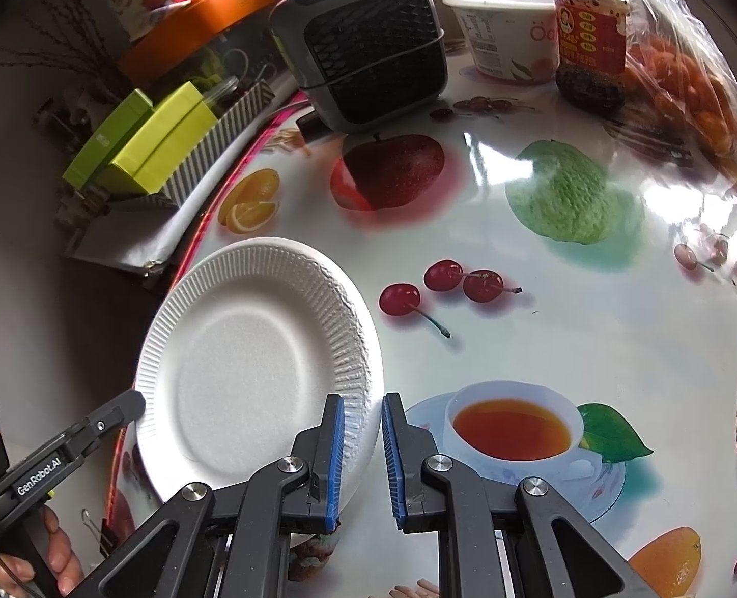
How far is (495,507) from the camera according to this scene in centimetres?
6.1

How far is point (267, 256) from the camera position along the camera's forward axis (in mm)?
167

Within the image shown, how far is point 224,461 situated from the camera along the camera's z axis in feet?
0.46

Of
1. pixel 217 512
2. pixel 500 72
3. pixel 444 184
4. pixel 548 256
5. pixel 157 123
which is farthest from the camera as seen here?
pixel 157 123

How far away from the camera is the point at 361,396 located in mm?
121

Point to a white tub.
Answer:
(505,28)

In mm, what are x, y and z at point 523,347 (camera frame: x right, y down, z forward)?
(68, 20, 125)

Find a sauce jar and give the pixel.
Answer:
[591,43]

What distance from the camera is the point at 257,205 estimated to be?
0.24m

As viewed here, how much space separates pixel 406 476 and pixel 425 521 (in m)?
0.01

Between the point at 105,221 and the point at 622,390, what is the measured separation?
2.641ft

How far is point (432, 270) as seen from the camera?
6.17 inches

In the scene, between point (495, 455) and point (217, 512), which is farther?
point (495, 455)

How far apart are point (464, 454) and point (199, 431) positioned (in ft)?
0.47

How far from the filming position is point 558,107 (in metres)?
0.18

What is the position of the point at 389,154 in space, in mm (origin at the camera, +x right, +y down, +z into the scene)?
(16, -105, 210)

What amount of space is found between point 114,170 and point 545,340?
1.473ft

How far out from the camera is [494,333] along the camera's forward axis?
0.13m

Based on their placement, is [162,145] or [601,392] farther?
[162,145]
